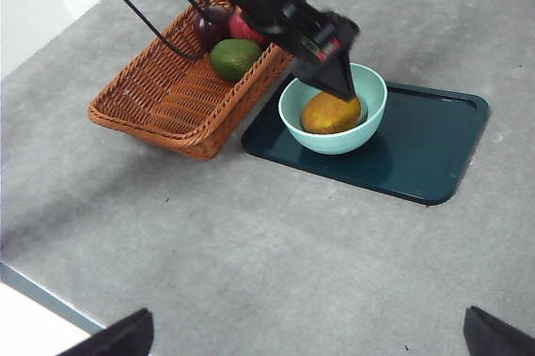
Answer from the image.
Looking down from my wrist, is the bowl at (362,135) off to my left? No
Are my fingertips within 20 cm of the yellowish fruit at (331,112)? No
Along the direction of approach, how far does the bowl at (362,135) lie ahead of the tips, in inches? 13.7
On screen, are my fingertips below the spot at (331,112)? Yes
